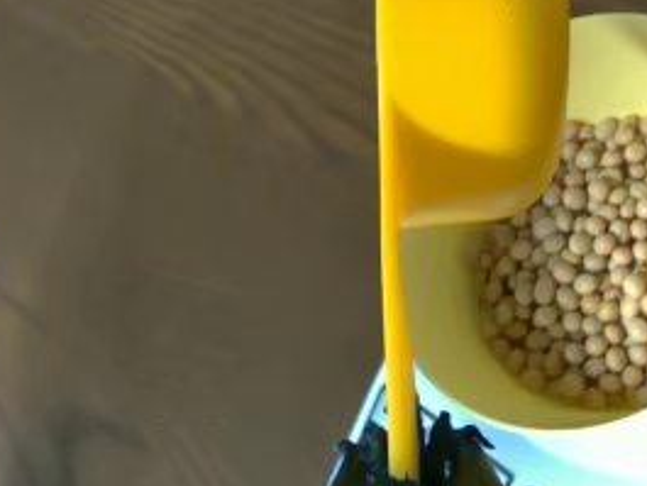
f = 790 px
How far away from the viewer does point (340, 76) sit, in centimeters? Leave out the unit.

41.8

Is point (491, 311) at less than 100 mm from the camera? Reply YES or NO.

NO.

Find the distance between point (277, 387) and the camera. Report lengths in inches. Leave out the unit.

14.9

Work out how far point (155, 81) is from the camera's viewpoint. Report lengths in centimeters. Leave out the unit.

54.7

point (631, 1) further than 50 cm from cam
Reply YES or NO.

NO.

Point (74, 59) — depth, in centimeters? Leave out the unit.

64.2

